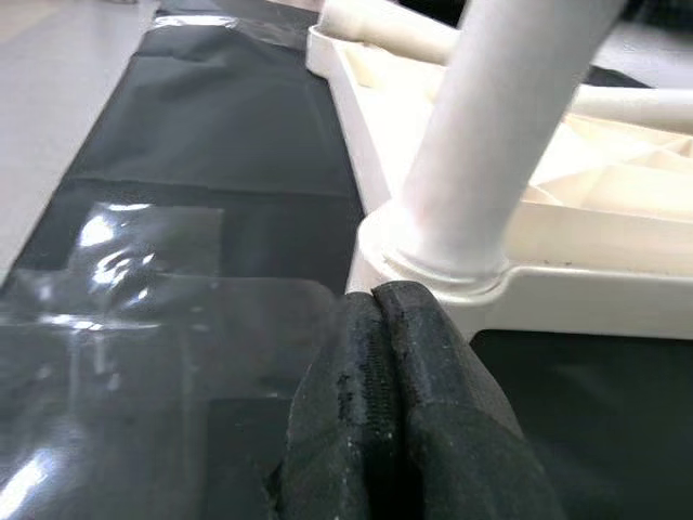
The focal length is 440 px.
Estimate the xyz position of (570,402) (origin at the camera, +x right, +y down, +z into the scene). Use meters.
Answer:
(0.089, 0.061, 0.177)

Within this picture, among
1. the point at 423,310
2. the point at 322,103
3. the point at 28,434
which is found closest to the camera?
the point at 423,310

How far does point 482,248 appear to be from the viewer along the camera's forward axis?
15.2 cm

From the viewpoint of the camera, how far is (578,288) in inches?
7.26

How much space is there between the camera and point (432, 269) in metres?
0.153

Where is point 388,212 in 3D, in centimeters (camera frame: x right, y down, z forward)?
(1.3, -1.6, 16.9)

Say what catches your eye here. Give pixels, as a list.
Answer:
- clear plastic sheet (119, 315)

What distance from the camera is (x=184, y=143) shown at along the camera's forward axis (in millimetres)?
276

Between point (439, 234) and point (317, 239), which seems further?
point (317, 239)

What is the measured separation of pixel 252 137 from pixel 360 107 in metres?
0.080

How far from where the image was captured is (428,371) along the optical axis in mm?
64

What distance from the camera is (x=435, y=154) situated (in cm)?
14.1

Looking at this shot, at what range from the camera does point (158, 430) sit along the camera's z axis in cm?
13.2

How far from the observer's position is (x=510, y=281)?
171 millimetres

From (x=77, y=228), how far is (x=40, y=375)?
0.082 m

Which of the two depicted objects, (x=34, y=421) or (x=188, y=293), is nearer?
(x=34, y=421)

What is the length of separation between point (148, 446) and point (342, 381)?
0.096 meters

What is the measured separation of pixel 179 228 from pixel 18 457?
11.7 cm
